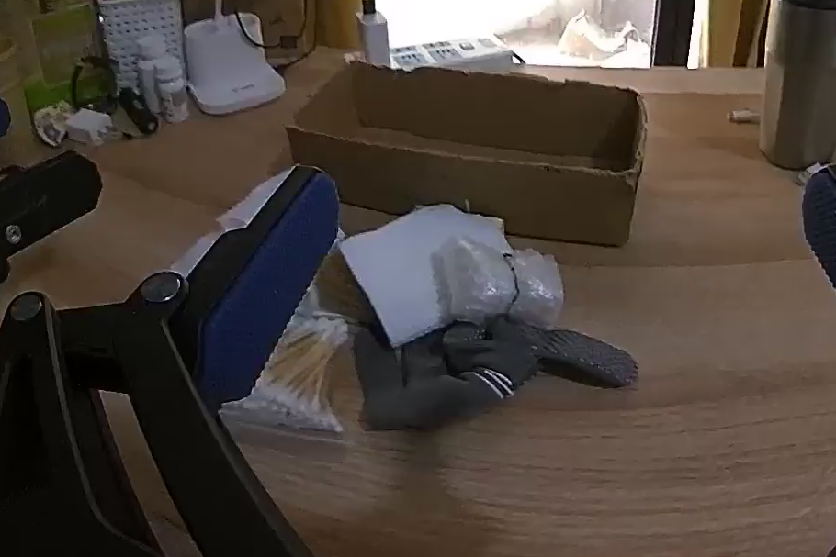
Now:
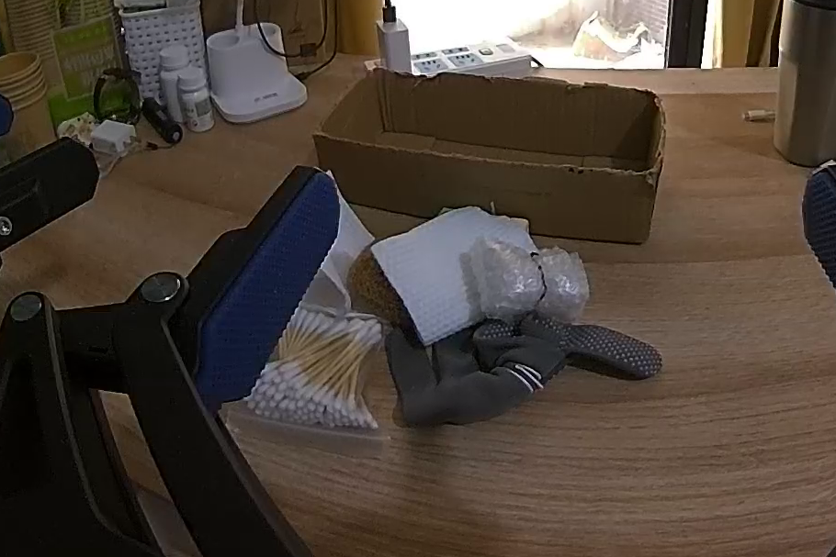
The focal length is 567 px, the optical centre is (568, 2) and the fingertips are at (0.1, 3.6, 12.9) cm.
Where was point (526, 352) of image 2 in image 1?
[496, 357]
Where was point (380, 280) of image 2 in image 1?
[348, 278]
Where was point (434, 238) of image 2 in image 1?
[405, 236]
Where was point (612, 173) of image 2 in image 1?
[590, 173]
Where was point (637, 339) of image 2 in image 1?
[612, 346]
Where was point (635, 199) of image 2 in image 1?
[614, 200]
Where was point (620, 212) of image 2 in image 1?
[598, 213]
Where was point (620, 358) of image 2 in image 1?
[594, 365]
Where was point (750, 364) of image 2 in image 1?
[729, 373]
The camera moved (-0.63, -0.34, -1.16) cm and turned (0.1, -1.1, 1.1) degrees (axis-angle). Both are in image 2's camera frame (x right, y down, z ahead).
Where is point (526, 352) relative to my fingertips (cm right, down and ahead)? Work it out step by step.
In image 1: (496, 357)
Lens distortion: too large to triangulate
Estimated depth ≈ 25.4 cm
Right of the camera ≈ -2.2 cm
Down from the camera ≈ 18.3 cm
Offset = (right, down, depth) − fingertips = (-2.2, 18.3, 25.4) − (0.1, 3.6, 12.9) = (-2.3, 14.7, 12.5) cm
Between the fingers? no
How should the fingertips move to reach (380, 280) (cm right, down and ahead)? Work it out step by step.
In image 1: (348, 278)
Lens distortion: too large to triangulate
Estimated depth ≈ 29.2 cm
Right of the camera ≈ -11.1 cm
Down from the camera ≈ 16.4 cm
Offset = (right, down, depth) − fingertips = (-11.1, 16.4, 29.2) − (0.1, 3.6, 12.9) = (-11.2, 12.8, 16.3) cm
Between the fingers? no
